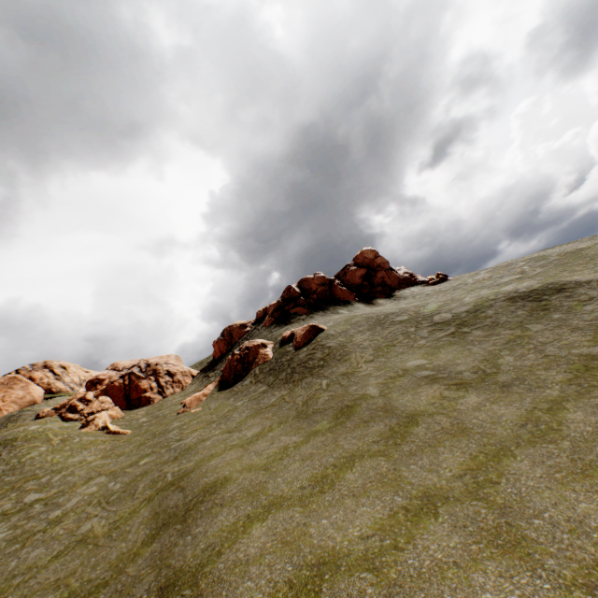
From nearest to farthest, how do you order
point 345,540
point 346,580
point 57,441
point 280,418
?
point 346,580 < point 345,540 < point 280,418 < point 57,441

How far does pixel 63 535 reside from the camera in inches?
477

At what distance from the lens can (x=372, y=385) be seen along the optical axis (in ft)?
49.8

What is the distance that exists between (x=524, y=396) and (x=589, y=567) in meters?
6.81

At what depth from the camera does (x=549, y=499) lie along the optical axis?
6262 millimetres

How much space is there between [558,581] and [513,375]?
8.86 metres

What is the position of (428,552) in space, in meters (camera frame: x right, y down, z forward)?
(2.45, 4.80, 5.66)

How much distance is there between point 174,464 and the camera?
1469 cm

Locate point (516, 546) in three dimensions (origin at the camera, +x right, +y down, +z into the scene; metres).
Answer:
(3.95, 4.49, 5.44)

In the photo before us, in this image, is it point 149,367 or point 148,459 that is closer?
point 148,459

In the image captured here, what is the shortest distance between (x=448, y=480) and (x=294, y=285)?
31.1 m

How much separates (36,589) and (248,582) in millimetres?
8751

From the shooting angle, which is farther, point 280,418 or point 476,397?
point 280,418

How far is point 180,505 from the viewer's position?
35.0 ft

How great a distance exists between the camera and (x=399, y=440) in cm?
1016

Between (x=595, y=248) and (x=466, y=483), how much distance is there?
30317mm

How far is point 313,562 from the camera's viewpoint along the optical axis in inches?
240

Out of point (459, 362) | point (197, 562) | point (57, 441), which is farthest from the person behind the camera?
point (57, 441)

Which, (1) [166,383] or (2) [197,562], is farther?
(1) [166,383]

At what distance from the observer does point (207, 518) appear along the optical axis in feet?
29.8

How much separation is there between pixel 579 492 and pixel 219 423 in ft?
56.2

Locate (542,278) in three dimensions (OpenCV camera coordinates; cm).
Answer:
(1959, -162, 2406)

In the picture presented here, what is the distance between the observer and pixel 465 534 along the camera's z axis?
5.93 m
